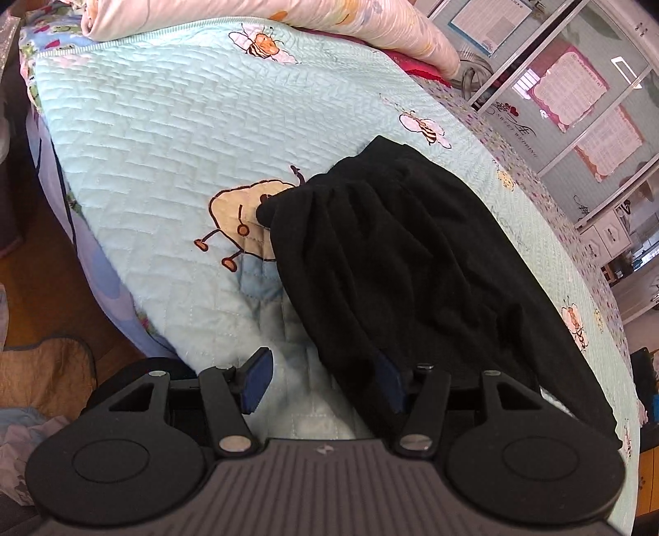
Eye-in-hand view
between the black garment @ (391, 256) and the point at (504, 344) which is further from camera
In this photo, of the black garment @ (391, 256) and the point at (504, 344), the more distant one is the point at (504, 344).
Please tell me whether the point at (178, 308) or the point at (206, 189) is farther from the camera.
Depth comparison of the point at (178, 308) and the point at (206, 189): the farther is the point at (206, 189).
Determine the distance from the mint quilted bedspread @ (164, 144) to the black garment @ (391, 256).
A straight line from the mint quilted bedspread @ (164, 144) to the black garment @ (391, 256) would be 20.8 cm long.
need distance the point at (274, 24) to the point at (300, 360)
distance from the point at (274, 24) to the point at (300, 360) is roughly 52.8 cm
